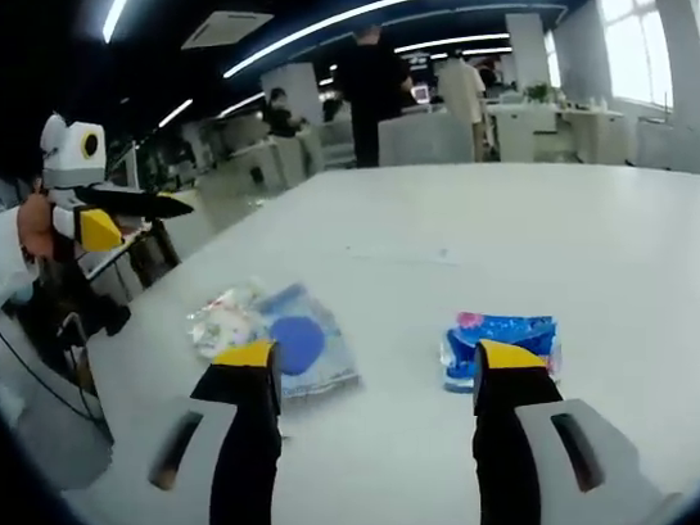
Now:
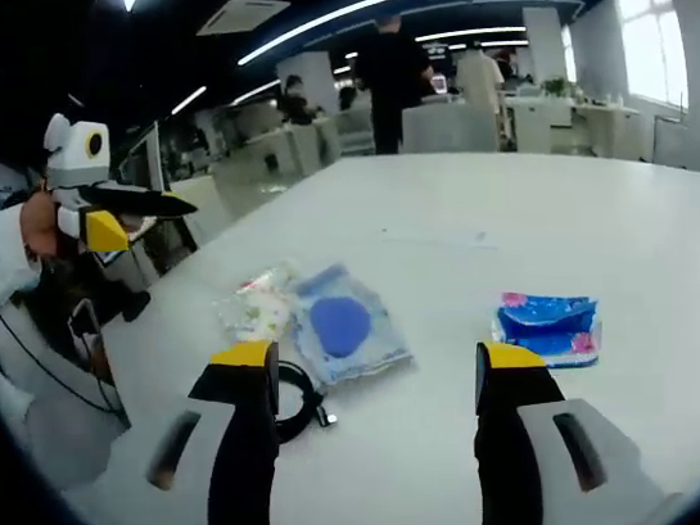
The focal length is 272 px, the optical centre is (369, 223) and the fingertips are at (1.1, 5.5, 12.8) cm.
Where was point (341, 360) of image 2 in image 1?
[294, 377]
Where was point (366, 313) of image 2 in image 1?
[321, 333]
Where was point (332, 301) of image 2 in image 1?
[290, 319]
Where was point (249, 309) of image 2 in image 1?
[211, 327]
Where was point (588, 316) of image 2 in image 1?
[548, 338]
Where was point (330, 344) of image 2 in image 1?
[285, 362]
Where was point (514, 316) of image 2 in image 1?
[464, 339]
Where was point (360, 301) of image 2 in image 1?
[316, 320]
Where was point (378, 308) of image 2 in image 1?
[332, 328]
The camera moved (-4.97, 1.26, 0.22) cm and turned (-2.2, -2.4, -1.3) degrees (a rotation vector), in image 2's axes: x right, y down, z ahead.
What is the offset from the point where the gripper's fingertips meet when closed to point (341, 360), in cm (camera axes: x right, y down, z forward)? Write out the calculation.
In image 1: (294, 377)
Lens distortion: too large to triangulate
Depth by eye ≈ 29.0 cm
Right of the camera ≈ -3.4 cm
Down from the camera ≈ 16.1 cm
From the fingertips = (right, down, depth) - fingertips = (-3.4, 16.1, 29.0) - (1.1, 5.5, 12.8) = (-4.5, 10.6, 16.2) cm
Between the fingers? no
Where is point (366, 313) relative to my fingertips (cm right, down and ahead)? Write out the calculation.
In image 1: (321, 333)
Lens distortion: too large to triangulate
Depth by eye ≈ 34.6 cm
Right of the camera ≈ -0.4 cm
Down from the camera ≈ 12.0 cm
From the fingertips = (right, down, depth) - fingertips = (-0.4, 12.0, 34.6) - (1.1, 5.5, 12.8) = (-1.5, 6.5, 21.8) cm
Between the fingers? no
